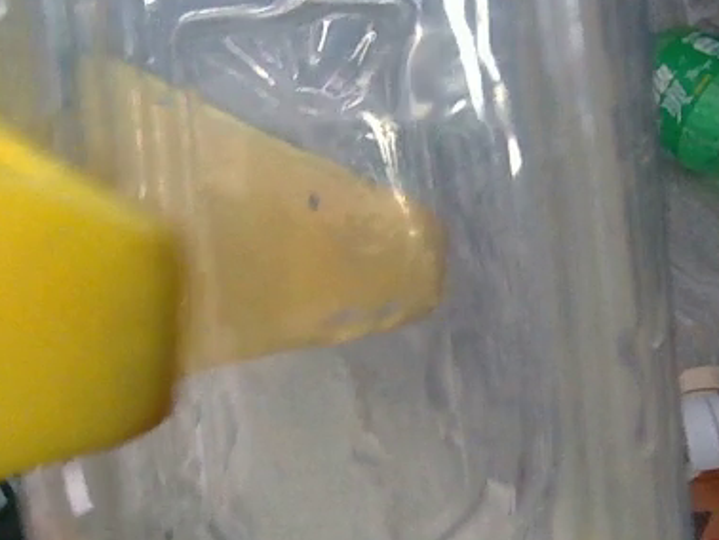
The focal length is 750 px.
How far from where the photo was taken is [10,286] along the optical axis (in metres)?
0.049

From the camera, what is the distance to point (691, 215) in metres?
0.409

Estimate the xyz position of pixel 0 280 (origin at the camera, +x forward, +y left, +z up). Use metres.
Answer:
(0.049, 0.024, -0.001)

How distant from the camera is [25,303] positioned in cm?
4.9

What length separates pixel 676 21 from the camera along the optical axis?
460 mm

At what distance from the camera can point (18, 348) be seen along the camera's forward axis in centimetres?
4.9

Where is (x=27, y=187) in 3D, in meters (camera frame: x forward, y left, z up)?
(0.049, 0.022, 0.006)

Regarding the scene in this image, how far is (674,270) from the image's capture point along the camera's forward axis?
40.1 centimetres

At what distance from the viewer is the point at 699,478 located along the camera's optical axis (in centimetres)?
31.6

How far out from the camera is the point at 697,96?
37.1 cm

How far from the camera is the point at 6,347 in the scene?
4.9 centimetres
